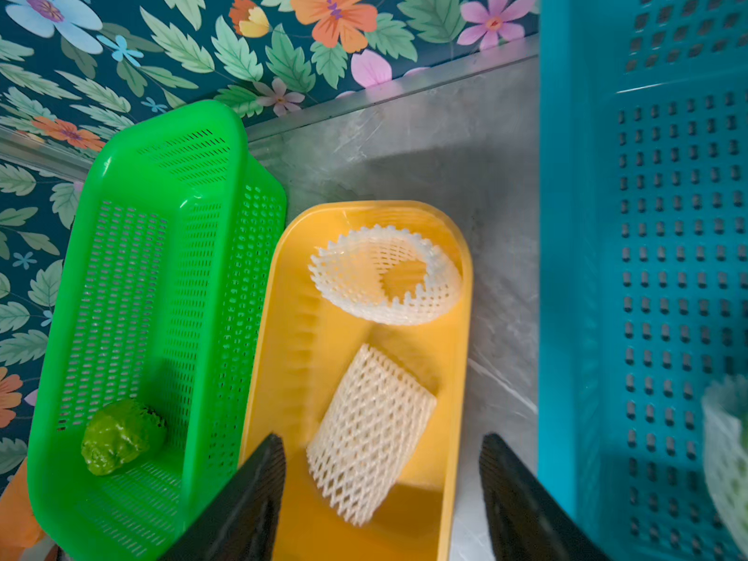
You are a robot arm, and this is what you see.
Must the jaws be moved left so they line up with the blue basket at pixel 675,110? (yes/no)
no

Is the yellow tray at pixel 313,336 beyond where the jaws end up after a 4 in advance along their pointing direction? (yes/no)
yes

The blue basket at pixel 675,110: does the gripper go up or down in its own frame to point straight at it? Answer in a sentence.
In the gripper's frame, the vertical direction toward the blue basket at pixel 675,110 is up.

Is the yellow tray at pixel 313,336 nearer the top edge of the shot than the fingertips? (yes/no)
Yes.

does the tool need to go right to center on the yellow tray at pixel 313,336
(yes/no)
no

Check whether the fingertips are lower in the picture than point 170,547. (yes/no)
No.

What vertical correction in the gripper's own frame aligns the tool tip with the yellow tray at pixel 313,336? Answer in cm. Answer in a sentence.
The up/down move of the end effector in its own frame that lines it up with the yellow tray at pixel 313,336 is 9.7 cm down.

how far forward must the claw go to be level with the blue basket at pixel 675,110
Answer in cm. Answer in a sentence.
The gripper's remaining advance to be level with the blue basket at pixel 675,110 is 16.8 cm.

